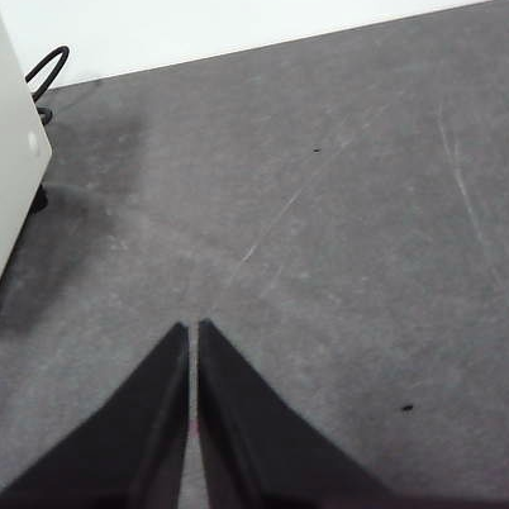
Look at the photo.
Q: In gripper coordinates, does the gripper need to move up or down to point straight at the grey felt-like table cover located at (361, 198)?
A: down
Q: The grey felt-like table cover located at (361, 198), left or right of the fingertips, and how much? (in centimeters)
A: 11.4 right
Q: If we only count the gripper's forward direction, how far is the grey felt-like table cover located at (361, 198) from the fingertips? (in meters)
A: 0.253
